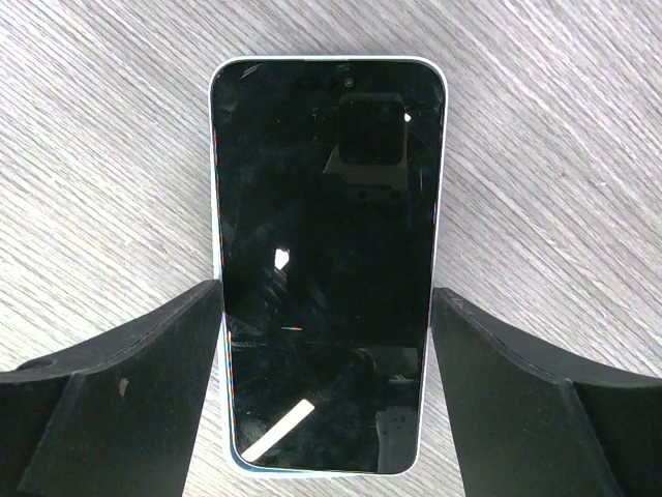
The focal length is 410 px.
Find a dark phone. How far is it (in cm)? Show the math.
Location: (327, 166)
Opposite edges: (221, 266), (431, 266)
Size in pixels = 431 - 221 = 210 px
True size ~ 7.4 cm
Depth = focal length * true size / size in pixels = 410 * 7.4 / 210 = 14.4 cm
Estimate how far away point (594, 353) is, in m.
0.18
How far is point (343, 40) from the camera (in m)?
0.14
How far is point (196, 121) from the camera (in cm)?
14.9
